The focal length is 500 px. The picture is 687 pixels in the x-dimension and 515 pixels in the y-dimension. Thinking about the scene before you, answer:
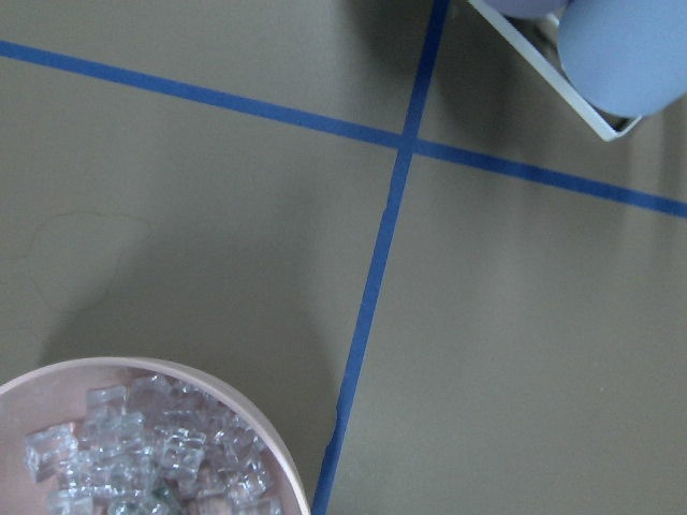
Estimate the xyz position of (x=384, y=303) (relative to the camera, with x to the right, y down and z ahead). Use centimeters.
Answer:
(2.6, 3.1, 32.8)

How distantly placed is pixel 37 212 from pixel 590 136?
14.59 inches

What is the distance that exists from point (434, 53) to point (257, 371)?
0.241 m

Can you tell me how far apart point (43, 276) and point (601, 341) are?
37.2 cm

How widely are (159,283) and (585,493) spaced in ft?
1.030

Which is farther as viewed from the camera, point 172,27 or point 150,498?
point 172,27

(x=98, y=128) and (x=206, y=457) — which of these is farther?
(x=98, y=128)

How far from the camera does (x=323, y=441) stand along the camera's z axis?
12.91 inches

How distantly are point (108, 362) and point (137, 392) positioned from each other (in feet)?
0.211

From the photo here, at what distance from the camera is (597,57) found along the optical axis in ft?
0.805

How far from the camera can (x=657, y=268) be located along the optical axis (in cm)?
32.7

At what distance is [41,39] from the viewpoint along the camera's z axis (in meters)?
0.330

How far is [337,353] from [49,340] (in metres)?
0.191

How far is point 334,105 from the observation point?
0.329 meters

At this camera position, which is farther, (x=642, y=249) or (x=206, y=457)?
(x=642, y=249)

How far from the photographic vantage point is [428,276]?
1.077 ft

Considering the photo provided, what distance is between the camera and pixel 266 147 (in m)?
0.329

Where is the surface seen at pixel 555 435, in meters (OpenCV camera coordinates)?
(0.139, 0.118, 0.327)

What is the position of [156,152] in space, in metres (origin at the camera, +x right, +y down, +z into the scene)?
(-0.125, -0.068, 0.329)

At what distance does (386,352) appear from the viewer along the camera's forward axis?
328mm

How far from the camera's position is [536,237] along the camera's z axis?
1.075 feet
